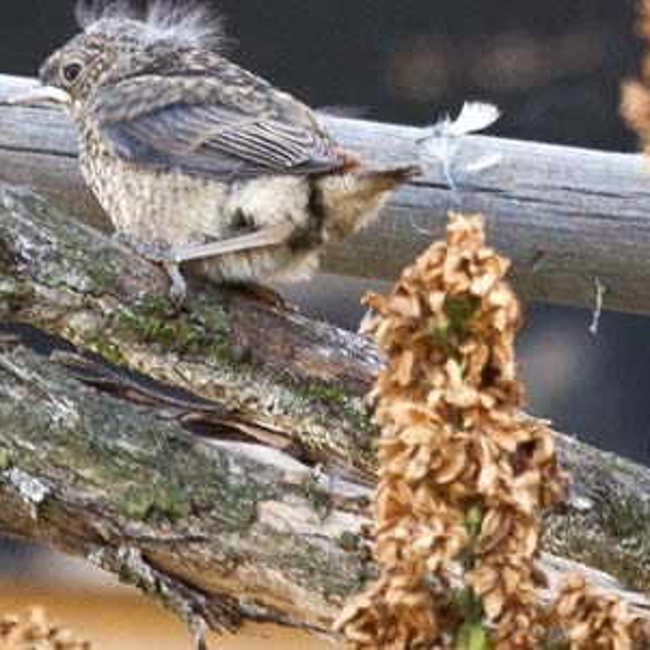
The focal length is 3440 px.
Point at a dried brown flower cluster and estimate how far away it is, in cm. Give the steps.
Position in the image: (465, 471)
Edge pixels: (452, 217), (486, 644)
Apparent span = sqrt((486 - 452)**2 + (644 - 217)**2) = 428 px
Real span ~ 10.7 cm
Distance from the camera = focal length * real span / apparent span = 3440 * 10.7 / 428 = 86.0 cm
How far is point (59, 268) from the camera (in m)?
1.127
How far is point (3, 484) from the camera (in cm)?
112.2
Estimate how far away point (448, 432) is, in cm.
85.2
